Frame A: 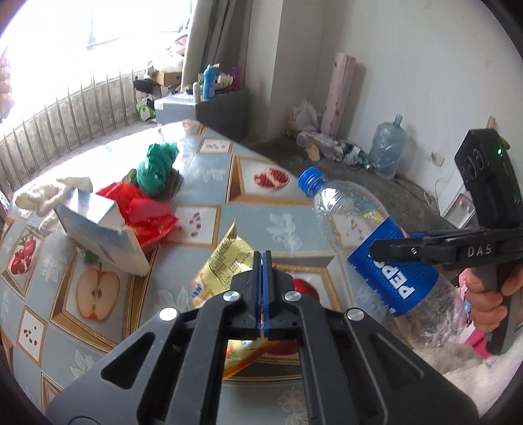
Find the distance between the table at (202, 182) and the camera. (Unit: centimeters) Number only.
28.4
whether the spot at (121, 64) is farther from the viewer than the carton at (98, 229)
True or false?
True.
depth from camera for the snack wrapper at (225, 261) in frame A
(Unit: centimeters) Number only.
12.4
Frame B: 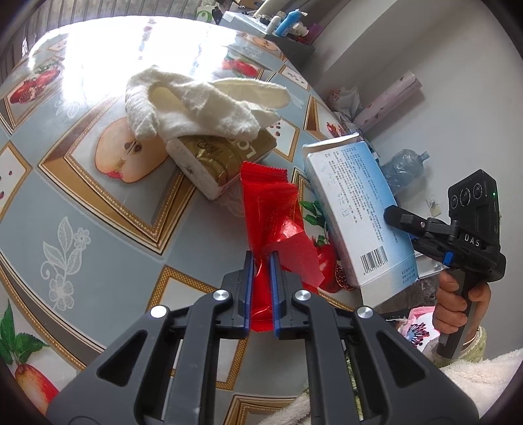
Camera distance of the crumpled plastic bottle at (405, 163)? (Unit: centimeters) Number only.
117.8
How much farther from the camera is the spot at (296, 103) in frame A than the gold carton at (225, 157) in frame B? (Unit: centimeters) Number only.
136.3
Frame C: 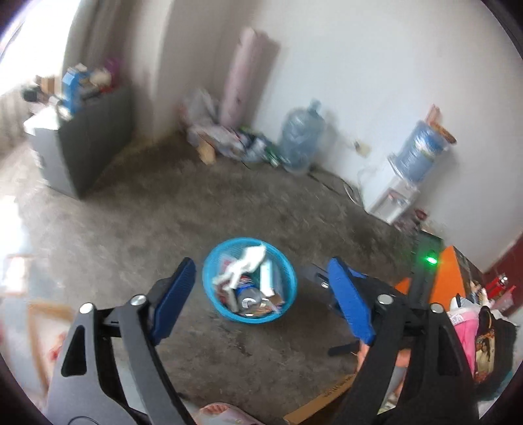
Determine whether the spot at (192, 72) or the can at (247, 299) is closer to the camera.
can at (247, 299)
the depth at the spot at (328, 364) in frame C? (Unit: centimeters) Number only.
55.6
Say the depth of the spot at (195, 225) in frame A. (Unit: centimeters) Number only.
22.5
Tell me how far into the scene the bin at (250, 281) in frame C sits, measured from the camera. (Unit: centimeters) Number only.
53.3
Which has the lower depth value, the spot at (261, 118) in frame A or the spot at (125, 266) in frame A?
spot at (125, 266) in frame A
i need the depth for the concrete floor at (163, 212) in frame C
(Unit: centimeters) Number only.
80.0
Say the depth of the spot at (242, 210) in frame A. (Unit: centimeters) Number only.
25.2
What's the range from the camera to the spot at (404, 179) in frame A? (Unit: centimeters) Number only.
134.7
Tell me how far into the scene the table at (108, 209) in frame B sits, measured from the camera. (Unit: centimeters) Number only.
10.1
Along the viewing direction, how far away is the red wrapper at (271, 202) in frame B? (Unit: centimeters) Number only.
11.4
